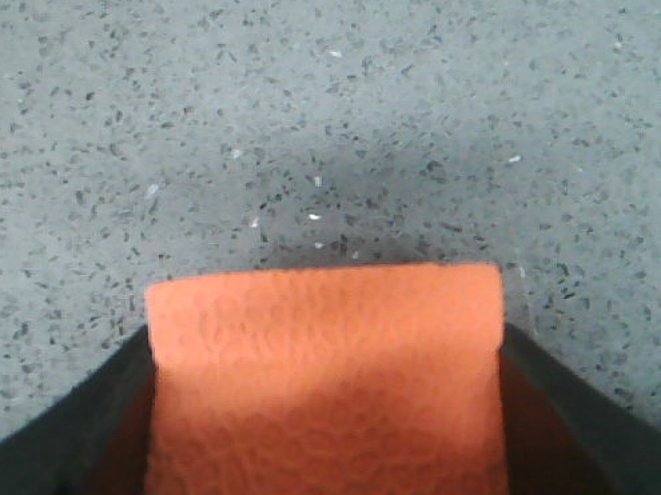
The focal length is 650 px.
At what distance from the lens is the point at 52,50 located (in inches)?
7.05

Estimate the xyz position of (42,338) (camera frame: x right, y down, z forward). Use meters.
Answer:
(-0.070, 0.022, 0.160)

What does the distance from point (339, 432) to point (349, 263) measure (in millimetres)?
75

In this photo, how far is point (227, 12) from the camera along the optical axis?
18.6cm

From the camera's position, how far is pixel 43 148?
0.563 ft

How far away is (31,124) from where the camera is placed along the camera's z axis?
0.173m

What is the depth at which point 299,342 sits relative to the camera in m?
0.101

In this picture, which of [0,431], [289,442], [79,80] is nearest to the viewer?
[289,442]

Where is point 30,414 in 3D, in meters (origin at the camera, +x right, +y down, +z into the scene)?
(-0.070, 0.039, 0.155)

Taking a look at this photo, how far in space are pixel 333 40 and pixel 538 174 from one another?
0.227 ft

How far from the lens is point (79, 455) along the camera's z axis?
0.252 feet

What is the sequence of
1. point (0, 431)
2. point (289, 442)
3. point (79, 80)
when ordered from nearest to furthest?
point (289, 442) → point (0, 431) → point (79, 80)

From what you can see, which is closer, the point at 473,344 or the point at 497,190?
the point at 473,344

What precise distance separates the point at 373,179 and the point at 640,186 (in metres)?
0.074

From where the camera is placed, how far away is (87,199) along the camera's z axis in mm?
169

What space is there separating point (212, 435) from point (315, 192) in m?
0.089

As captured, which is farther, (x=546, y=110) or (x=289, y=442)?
(x=546, y=110)

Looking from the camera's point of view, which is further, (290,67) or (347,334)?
(290,67)

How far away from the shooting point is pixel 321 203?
17.3cm

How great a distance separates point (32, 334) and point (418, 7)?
138 mm

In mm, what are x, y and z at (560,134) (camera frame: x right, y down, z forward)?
(65, -32, 184)

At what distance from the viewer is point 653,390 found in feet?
0.549

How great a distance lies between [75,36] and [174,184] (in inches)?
2.07
